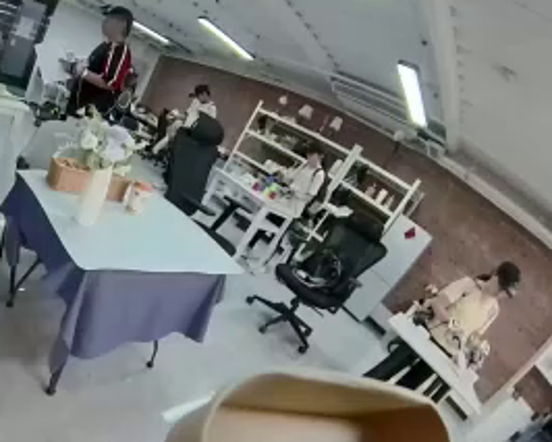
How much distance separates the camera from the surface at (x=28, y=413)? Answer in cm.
about 72.0 centimeters
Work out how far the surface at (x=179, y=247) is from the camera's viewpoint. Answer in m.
about 1.100 meters
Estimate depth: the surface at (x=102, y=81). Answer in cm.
about 213.9 centimeters
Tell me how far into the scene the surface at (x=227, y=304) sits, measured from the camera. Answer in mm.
about 2460 millimeters
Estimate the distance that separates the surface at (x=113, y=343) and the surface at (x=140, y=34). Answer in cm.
about 746.3 centimeters
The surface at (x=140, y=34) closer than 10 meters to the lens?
yes
